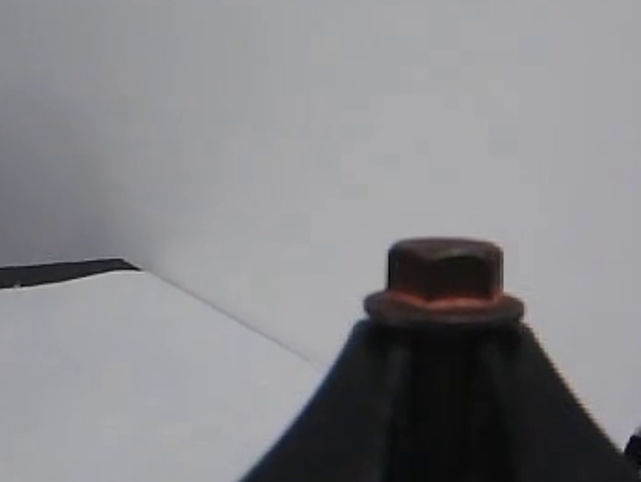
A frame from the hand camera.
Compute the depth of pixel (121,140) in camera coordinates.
Somewhere near 37.3 in.
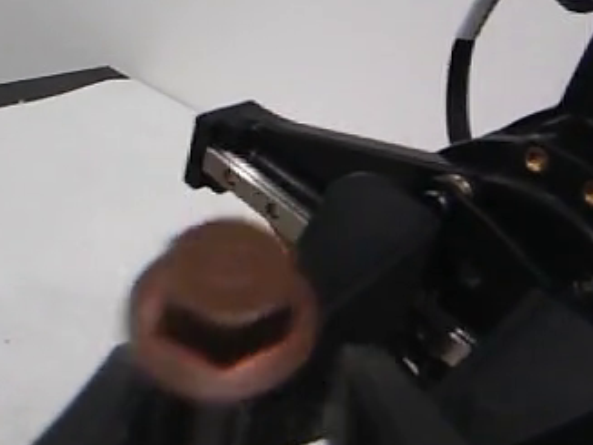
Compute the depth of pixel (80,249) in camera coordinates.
Somewhere near 22.8 in.
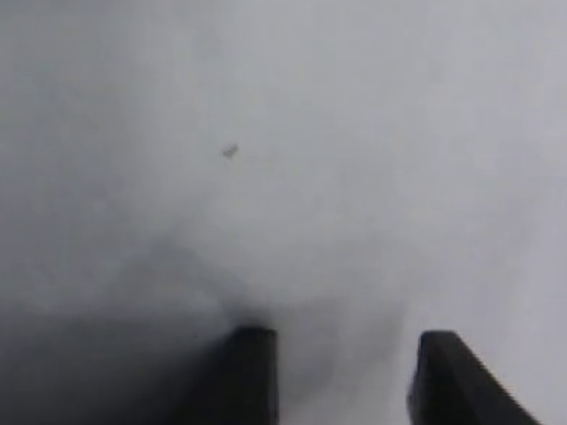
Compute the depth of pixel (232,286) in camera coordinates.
Somewhere near 4.4 in.
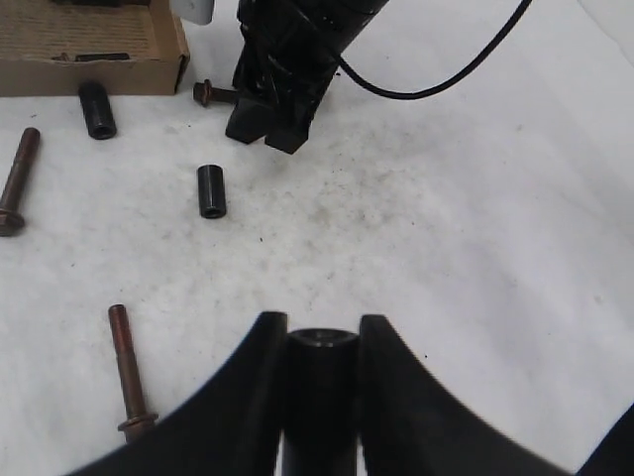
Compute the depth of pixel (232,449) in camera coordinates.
Somewhere near 2.5 in.
